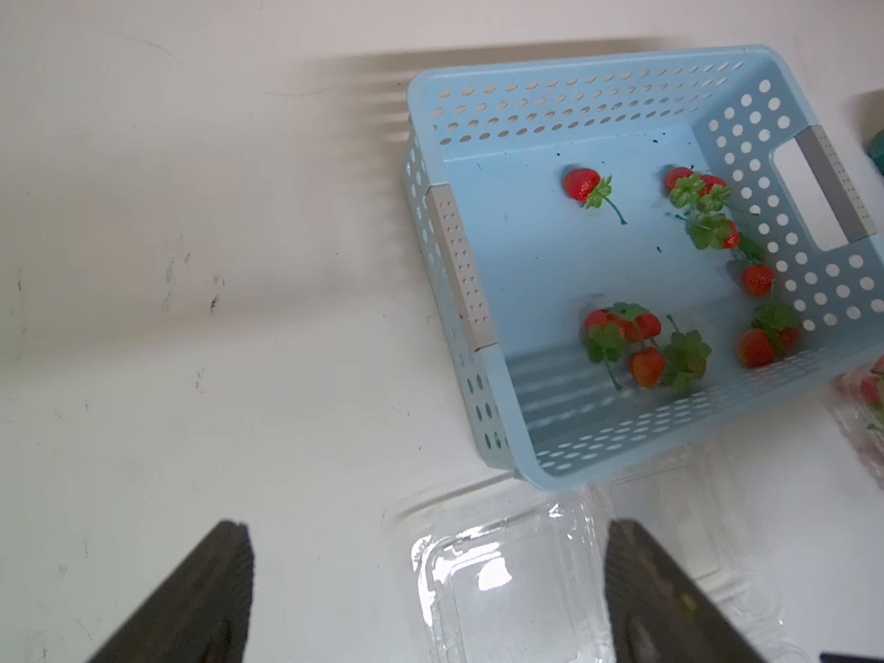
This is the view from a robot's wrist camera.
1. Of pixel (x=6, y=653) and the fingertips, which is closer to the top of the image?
the fingertips
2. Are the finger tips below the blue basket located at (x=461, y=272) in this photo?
yes
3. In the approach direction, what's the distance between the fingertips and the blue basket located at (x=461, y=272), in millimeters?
157 millimeters
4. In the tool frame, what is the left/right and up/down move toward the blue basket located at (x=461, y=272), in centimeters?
1.5 centimeters to the right, 3.1 centimeters down
